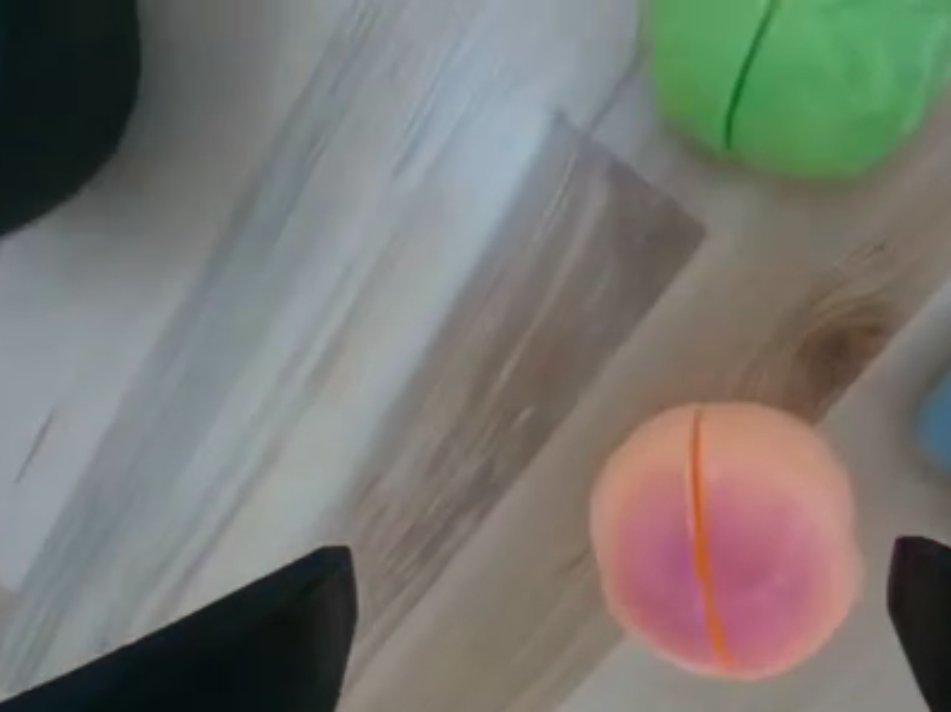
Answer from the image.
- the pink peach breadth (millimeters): 47
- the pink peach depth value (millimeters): 133
